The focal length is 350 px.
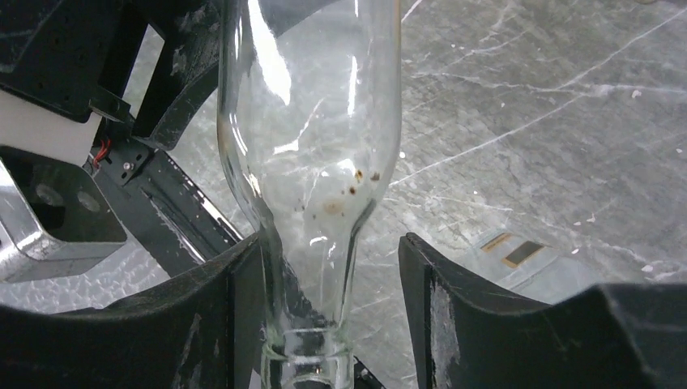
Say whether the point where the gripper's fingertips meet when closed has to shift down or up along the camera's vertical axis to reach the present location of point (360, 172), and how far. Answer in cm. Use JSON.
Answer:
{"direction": "up", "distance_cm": 2.5}

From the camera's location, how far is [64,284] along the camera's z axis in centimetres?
51.8

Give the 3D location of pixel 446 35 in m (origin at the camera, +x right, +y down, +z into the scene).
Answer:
(0.118, -0.192, 0.425)

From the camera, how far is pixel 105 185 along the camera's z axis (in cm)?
51.0

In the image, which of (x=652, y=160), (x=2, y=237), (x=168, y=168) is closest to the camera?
(x=2, y=237)

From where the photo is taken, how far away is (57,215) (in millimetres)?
123

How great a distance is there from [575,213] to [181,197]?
0.502m

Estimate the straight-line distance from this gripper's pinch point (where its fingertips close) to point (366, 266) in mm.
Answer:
304

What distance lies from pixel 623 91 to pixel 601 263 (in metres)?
0.196

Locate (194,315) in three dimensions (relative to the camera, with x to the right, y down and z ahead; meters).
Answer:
(-0.032, 0.025, 0.071)

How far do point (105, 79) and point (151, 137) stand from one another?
2.8cm

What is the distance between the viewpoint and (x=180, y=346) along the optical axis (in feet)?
0.216

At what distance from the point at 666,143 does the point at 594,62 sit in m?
0.118

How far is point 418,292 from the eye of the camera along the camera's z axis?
0.101m

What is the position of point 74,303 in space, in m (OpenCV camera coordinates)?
(-0.406, 0.163, 0.513)

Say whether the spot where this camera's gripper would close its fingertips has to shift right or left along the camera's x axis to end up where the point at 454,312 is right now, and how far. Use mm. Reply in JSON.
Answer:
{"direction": "right", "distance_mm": 26}

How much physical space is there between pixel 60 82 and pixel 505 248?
1.061ft

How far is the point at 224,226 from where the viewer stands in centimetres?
47.9

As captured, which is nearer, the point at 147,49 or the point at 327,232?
the point at 327,232

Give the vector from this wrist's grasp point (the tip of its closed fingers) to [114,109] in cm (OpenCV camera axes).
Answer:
(-9.5, -5.5, 0.1)

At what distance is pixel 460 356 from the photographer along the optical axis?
64mm

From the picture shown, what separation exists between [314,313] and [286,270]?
1.8 centimetres

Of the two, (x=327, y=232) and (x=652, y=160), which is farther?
(x=652, y=160)

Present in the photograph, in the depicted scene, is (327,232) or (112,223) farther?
(112,223)

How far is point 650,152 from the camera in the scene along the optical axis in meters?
0.386

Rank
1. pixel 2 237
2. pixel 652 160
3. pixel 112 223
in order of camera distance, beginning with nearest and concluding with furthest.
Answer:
pixel 2 237
pixel 112 223
pixel 652 160

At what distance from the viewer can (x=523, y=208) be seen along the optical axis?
1.343ft
